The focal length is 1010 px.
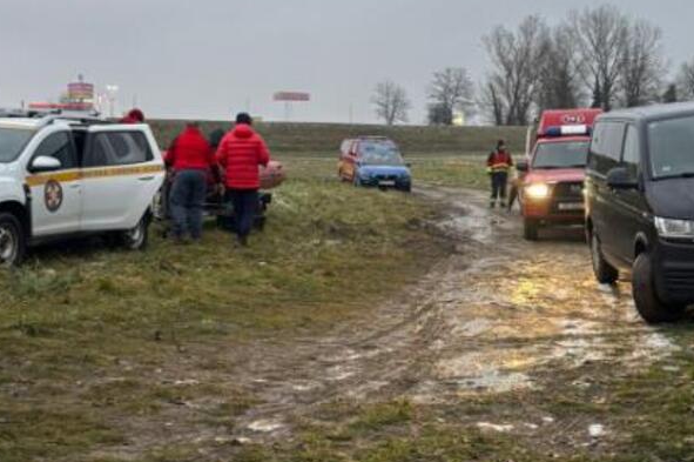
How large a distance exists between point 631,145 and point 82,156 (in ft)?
22.5

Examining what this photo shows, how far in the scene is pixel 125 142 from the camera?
1383 cm

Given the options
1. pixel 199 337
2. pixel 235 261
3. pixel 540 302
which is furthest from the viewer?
pixel 235 261

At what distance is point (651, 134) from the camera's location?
377 inches

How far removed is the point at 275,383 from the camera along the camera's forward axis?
23.7 ft

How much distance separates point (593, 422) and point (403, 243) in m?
10.9

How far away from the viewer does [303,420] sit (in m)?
6.18

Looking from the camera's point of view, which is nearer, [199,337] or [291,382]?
[291,382]

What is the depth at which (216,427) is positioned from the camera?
6041mm

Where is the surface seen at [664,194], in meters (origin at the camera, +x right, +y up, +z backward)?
(2.74, 0.31, -8.69)

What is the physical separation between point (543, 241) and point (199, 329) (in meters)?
9.40

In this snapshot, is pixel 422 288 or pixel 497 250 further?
pixel 497 250

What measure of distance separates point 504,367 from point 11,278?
5.61 metres

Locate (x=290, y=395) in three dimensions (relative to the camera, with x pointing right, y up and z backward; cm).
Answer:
(-38, -111, -687)

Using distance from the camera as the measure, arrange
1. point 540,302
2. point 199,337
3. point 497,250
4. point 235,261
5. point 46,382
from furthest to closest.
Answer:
point 497,250
point 235,261
point 540,302
point 199,337
point 46,382

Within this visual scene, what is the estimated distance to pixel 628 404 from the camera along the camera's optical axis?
6269 millimetres

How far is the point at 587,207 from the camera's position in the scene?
12.4m

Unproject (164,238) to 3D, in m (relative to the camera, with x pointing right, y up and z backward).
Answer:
(-2.71, -0.10, -15.12)

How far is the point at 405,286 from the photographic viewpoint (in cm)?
1262

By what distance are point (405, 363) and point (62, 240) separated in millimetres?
6400

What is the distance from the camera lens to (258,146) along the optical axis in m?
14.5

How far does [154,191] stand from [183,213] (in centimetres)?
75

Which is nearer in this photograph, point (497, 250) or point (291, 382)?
point (291, 382)
